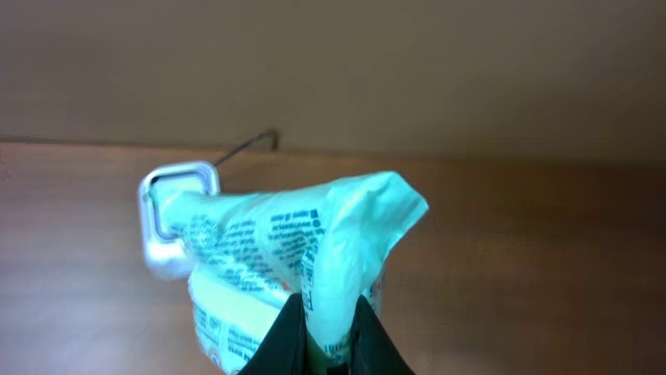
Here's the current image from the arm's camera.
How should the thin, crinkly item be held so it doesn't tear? Gently, with a light grip.
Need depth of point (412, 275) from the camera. 18.0 in
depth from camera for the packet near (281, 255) 3.9 in
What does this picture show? A dark gripper is at a crumpled pale turquoise packet with printed text, with a small white object beside it on a brown surface.
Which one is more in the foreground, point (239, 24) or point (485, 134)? point (239, 24)
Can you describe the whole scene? A crumpled pale turquoise packet with printed writing is at the tips of a dark gripper, above a brown surface. A small white object with rounded corners lies next to it, near a thin dark cord-like shape. A plain, dim beige-brown area fills the background.
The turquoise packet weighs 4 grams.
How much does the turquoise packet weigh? The turquoise packet weighs 4 grams.
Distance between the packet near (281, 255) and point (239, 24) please 12.4 in
